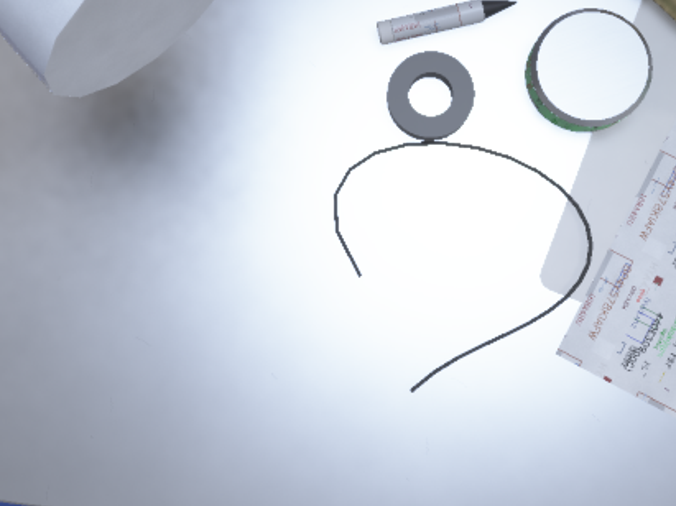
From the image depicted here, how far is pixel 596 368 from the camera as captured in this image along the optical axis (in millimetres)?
687

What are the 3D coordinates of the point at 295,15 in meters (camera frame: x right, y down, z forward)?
(-0.032, -0.179, 0.704)

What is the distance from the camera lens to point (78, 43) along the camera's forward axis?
372mm

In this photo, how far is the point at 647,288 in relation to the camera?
0.69m

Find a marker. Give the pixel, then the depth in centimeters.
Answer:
(439, 18), 68.1 centimeters

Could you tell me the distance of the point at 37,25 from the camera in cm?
35.8

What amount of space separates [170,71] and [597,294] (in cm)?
35.7

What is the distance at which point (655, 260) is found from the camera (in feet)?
2.25

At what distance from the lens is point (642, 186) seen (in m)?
0.69

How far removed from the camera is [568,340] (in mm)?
689

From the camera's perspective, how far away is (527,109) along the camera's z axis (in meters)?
0.69

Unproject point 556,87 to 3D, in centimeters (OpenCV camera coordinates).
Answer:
(15.3, -11.6, 65.8)
